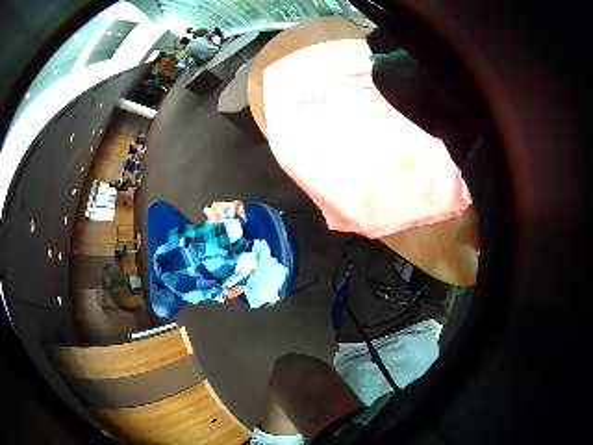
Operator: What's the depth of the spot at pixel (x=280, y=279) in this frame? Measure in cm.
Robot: 51.0 cm, roughly.
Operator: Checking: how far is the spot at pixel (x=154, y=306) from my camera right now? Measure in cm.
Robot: Somewhere near 43.5 cm.
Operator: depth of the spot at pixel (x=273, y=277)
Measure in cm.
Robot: That's 51.7 cm.
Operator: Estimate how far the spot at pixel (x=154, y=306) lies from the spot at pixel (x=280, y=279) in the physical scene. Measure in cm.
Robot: They're about 49.8 cm apart.
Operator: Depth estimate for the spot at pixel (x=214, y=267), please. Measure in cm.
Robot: Roughly 46.1 cm from the viewpoint.
